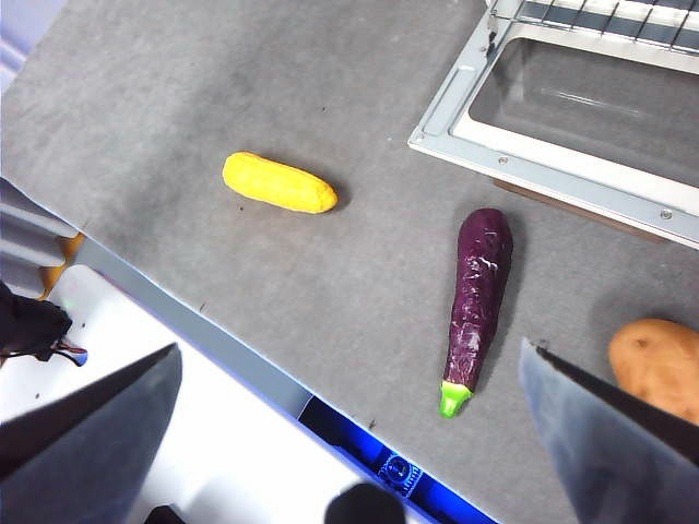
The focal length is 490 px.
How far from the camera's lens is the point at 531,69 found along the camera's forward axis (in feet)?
1.517

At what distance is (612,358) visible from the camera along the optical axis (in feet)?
1.108

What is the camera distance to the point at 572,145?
42.6cm

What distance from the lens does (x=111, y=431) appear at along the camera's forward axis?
96 millimetres

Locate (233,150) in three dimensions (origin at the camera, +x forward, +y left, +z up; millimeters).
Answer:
(565, 143, 127)

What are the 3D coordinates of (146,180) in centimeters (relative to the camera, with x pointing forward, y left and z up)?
(60.0, 25.7, 9.7)

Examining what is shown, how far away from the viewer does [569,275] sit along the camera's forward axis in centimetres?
39.5

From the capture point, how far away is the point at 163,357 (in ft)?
0.379

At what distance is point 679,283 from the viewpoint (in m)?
0.365

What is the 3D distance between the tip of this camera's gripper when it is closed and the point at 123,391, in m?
0.058

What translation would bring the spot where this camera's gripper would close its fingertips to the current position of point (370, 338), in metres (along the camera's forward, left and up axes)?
(0.305, -0.011, -0.044)

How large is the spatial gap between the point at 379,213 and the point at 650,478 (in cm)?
39.7

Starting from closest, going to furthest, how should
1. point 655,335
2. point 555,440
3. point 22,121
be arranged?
point 555,440 < point 655,335 < point 22,121

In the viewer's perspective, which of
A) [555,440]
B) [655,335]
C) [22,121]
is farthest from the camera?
[22,121]

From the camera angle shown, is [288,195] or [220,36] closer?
[288,195]

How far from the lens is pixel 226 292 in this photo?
0.510 m

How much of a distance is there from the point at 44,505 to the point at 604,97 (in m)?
0.473

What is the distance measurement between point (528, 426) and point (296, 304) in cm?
23.0

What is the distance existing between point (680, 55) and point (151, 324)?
544 millimetres

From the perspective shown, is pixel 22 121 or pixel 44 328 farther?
pixel 22 121

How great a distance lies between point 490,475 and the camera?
371mm

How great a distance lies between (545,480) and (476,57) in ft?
1.176

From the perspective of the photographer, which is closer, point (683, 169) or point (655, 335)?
point (655, 335)

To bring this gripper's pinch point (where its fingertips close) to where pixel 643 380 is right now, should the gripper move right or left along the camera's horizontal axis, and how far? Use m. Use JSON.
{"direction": "right", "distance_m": 0.179}

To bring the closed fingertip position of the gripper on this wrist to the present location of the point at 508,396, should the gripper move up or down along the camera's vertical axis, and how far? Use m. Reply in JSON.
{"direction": "down", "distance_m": 0.080}

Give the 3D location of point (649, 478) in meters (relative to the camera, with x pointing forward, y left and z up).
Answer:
(0.087, -0.051, -0.038)

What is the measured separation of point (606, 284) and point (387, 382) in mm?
192
